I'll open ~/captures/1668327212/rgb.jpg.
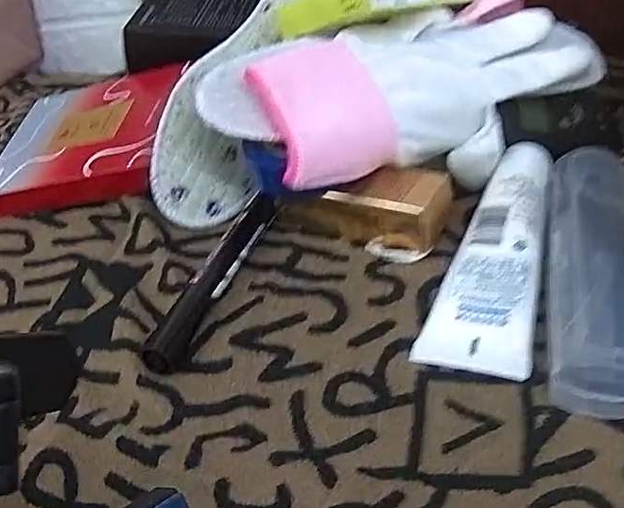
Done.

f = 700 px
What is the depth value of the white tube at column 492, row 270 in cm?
29.2
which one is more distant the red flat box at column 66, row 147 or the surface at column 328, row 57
red flat box at column 66, row 147
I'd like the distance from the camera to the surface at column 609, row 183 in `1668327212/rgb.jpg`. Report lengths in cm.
31.1
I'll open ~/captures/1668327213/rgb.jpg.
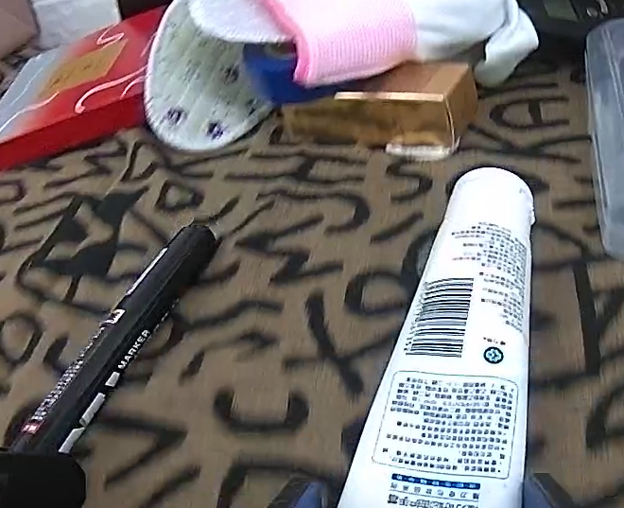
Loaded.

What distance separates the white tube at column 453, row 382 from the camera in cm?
14.3
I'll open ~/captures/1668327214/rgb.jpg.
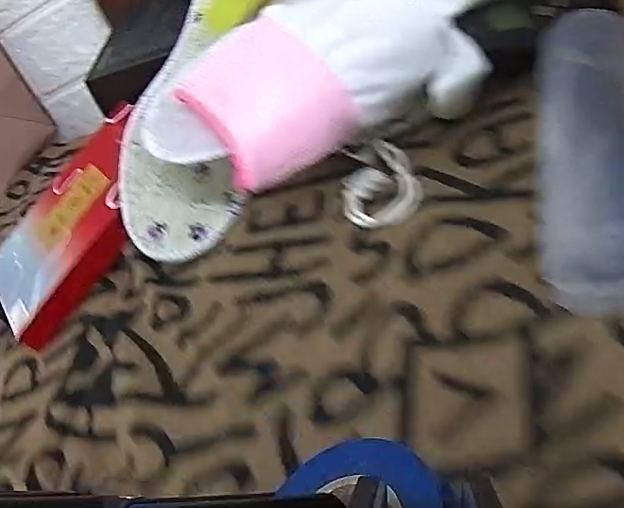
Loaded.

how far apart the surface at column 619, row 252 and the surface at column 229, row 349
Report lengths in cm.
15.0
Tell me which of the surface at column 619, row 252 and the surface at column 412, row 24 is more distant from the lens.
surface at column 412, row 24
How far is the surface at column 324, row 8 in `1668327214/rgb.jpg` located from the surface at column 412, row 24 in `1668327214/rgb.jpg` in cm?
4.1
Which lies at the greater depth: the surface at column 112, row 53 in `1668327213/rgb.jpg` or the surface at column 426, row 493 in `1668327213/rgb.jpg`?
surface at column 112, row 53 in `1668327213/rgb.jpg`
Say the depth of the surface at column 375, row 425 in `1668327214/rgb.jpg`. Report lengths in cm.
21.0
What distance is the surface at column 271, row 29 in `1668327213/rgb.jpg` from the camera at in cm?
28.8
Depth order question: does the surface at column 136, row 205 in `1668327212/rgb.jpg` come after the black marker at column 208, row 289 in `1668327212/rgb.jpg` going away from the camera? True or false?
True.
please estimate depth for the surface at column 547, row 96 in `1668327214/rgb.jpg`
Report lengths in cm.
26.1
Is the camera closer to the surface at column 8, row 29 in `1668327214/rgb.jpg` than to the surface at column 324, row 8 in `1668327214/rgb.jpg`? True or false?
False.
